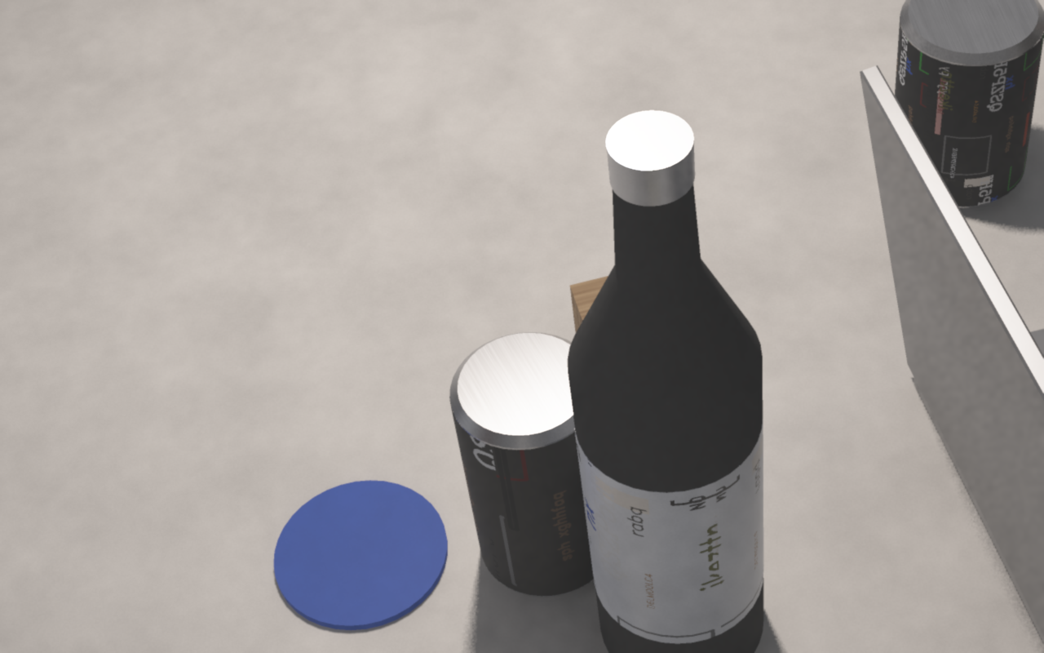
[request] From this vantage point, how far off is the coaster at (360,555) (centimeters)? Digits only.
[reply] 88.3
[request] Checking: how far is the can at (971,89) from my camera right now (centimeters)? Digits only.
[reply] 93.4
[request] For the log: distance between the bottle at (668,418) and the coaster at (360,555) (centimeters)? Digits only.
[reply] 25.5
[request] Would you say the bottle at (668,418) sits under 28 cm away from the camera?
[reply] no
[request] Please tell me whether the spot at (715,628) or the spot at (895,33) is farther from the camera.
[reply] spot at (895,33)
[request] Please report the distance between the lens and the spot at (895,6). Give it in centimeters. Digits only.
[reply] 112.3
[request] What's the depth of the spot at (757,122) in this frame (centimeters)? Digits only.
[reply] 106.6
